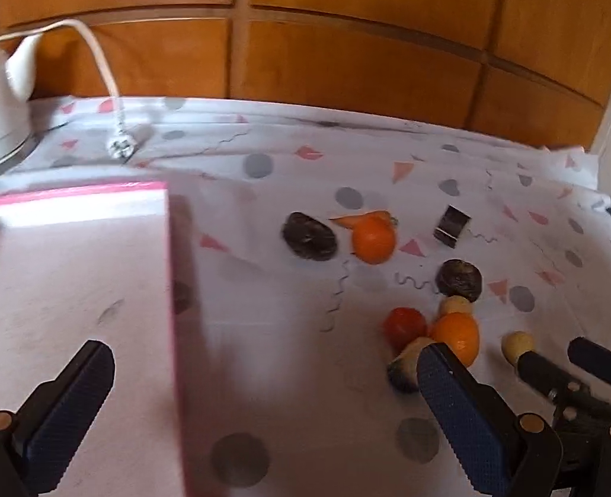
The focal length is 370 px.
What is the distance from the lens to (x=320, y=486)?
0.525 ft

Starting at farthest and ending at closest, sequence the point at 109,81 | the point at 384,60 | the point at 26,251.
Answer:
1. the point at 384,60
2. the point at 109,81
3. the point at 26,251

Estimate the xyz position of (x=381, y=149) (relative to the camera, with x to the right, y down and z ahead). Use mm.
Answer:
(104, -130, 467)

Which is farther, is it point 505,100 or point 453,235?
point 505,100

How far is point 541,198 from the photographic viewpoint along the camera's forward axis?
0.451 m

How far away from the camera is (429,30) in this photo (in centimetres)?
43.8

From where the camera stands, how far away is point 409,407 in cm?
20.5

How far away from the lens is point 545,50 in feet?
1.505

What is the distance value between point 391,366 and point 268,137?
1.036 feet

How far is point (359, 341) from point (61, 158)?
0.371 m

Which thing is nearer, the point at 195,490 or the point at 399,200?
the point at 195,490

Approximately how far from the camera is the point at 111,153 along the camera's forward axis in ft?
1.166

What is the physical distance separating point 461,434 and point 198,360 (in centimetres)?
16.4

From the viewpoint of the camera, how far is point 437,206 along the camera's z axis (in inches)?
15.55

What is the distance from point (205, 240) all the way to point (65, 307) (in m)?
0.122

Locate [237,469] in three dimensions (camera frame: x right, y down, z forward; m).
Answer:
(-0.031, 0.113, 0.160)

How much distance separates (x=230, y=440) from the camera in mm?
171

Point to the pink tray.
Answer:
(163, 297)
